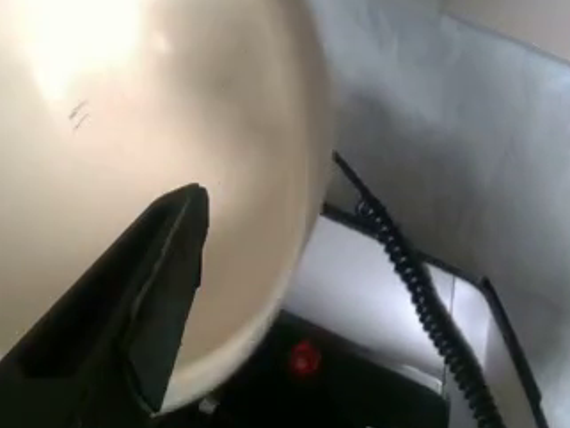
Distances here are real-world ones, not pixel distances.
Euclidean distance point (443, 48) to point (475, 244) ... 234mm
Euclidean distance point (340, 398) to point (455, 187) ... 278mm
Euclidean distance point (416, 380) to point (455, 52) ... 372mm
